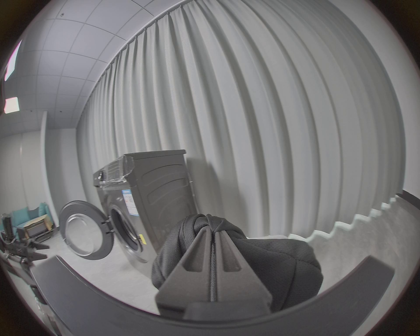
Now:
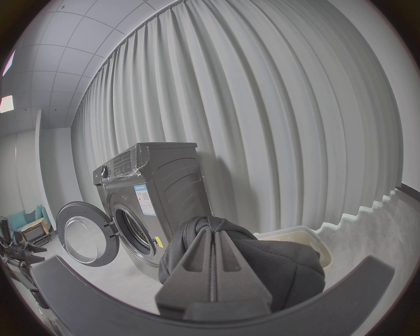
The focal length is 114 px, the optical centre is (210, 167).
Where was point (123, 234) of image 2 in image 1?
[118, 231]
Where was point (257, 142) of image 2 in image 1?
[245, 149]
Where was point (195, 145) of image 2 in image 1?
[183, 152]
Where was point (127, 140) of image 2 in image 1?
[126, 144]
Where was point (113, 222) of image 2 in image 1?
[109, 220]
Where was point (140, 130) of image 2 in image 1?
[138, 135]
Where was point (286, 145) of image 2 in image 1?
[275, 152]
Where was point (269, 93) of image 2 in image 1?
[258, 99]
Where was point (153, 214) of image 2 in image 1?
[136, 214]
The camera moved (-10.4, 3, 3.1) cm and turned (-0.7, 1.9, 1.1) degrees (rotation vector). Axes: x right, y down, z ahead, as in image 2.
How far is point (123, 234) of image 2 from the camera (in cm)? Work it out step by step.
In image 1: (118, 231)
Lens distortion: too large to triangulate
Depth ~ 51.6 cm
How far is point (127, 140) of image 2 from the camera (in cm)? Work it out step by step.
In image 1: (126, 144)
Lens distortion: too large to triangulate
Depth ~ 103.3 cm
